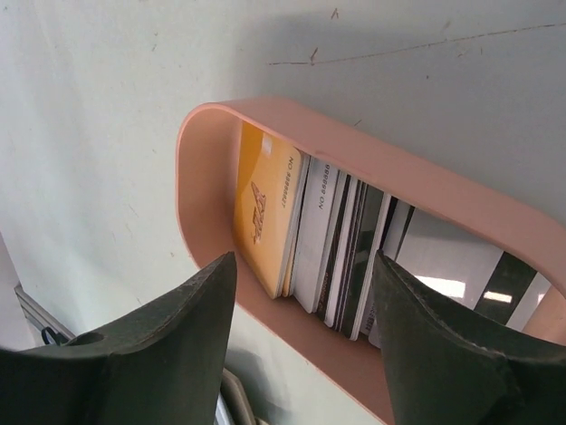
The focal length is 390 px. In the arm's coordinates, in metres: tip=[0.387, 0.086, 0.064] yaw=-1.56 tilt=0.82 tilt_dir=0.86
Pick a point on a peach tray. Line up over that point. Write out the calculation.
Peach tray: at (478, 208)
Going straight down, the gripper lands at: (339, 240)
Error right in the picture ~ 0.052 m
Error up in the picture ~ 0.026 m
Picture right, in the arm's axes = (cos(yaw), sin(yaw)) = (cos(-1.56), sin(-1.56)) = (0.011, -1.000)
Picture up, in the arm's axes = (-sin(yaw), cos(yaw)) = (1.000, 0.011)
Move = error right * picture right + error up * picture up = 0.052 * (0.011, -1.000) + 0.026 * (1.000, 0.011) = (0.027, -0.052) m
New position = tip + move = (0.387, 0.086) + (0.027, -0.052) = (0.414, 0.034) m
Distance to move = sqrt(0.027**2 + (-0.052)**2) = 0.059 m
Lined up before moving (within 0.02 m)? 0.059 >= 0.02, so no
